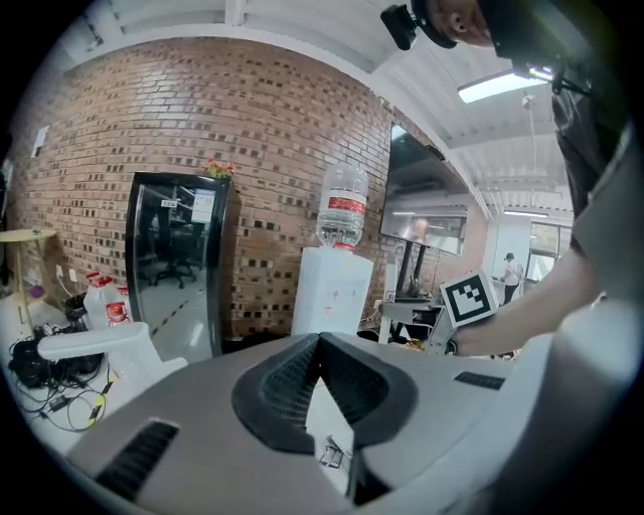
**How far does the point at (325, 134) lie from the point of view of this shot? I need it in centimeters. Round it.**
96

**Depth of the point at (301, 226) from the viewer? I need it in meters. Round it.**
1.01

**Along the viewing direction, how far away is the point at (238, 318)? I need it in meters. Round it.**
0.93

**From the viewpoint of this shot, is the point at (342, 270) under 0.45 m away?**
no

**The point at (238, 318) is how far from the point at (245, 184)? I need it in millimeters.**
880

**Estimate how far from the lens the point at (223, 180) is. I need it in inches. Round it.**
17

